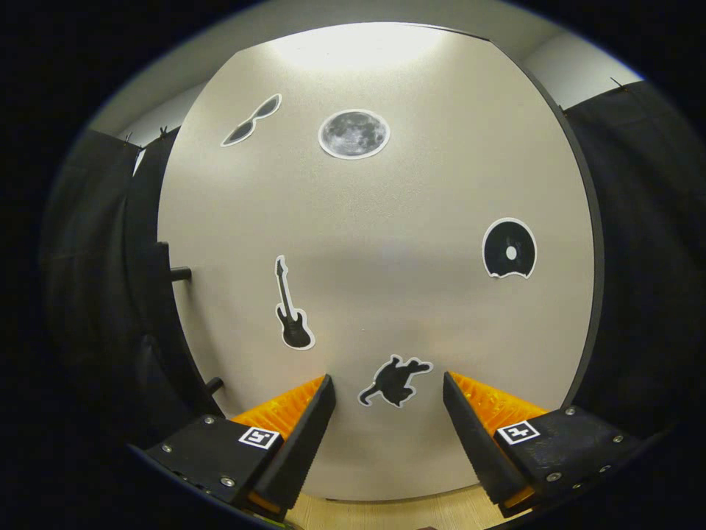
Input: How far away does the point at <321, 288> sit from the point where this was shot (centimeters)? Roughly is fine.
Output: 14
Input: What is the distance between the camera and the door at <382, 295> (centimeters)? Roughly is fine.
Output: 14
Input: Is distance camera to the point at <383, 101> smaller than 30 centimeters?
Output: Yes.
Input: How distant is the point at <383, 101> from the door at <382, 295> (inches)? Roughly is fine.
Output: 6
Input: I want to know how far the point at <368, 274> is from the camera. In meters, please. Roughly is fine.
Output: 0.14
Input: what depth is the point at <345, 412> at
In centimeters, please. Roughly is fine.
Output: 14
